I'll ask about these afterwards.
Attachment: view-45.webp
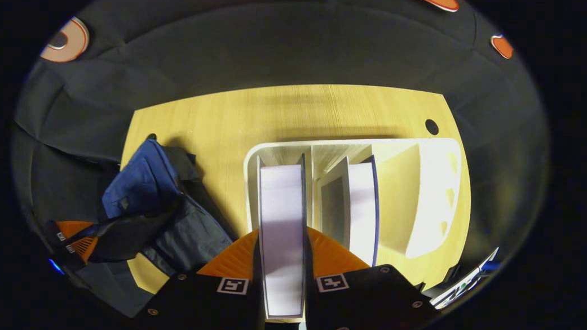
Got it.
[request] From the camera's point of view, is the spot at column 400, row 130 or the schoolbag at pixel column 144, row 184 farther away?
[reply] the spot at column 400, row 130
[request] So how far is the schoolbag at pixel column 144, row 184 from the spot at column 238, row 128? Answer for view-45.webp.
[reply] 28.3 centimeters
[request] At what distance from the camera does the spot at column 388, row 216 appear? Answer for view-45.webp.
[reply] 32.8 centimeters
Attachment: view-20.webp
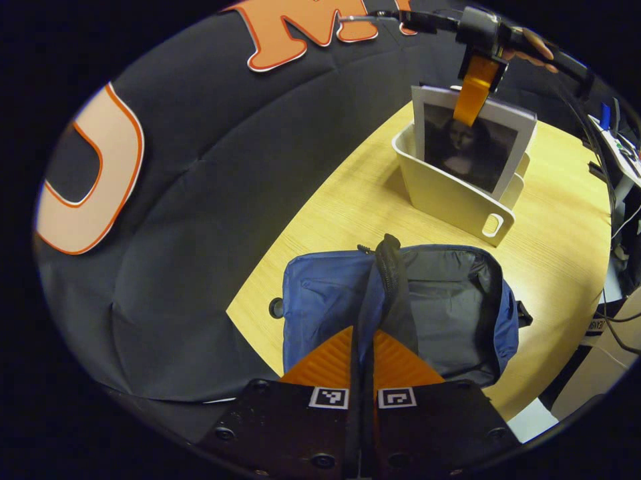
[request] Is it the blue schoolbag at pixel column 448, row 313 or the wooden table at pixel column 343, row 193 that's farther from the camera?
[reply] the wooden table
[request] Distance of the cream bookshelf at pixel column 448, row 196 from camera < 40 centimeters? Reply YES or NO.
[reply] YES
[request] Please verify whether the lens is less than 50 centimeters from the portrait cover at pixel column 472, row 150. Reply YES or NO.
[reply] YES
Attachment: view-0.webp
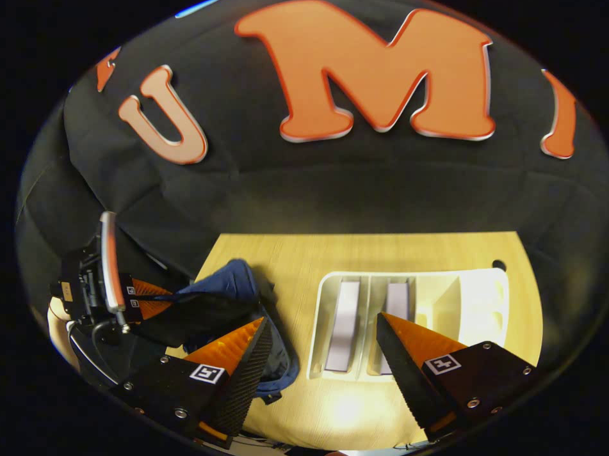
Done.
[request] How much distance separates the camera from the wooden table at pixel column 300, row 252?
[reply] 64.4 centimeters
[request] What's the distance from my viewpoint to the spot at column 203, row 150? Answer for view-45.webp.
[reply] 42.4 centimeters
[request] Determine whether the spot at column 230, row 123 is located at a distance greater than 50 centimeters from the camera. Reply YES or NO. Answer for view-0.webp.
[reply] NO
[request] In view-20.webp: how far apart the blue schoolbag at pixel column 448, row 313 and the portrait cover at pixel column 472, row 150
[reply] 28.7 centimeters
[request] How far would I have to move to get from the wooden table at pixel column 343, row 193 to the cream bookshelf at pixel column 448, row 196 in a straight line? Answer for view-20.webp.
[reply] 28.8 centimeters
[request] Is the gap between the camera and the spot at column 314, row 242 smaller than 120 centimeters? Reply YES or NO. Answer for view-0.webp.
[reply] YES
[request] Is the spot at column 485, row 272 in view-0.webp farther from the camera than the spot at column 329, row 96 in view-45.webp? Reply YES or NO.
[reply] NO
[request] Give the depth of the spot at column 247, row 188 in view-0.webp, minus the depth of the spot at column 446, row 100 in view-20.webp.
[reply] 33.6 centimeters
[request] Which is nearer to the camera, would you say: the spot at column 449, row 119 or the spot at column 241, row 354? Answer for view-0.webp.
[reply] the spot at column 241, row 354
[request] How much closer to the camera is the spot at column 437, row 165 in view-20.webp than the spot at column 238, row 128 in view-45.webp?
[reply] 12.7 centimeters
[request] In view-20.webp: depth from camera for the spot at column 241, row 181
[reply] 37.6 centimeters
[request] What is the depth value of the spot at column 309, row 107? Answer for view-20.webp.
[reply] 36.7 centimeters
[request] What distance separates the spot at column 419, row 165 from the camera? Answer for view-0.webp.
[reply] 33.9 centimeters
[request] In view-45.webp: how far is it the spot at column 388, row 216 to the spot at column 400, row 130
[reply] 26.7 centimeters
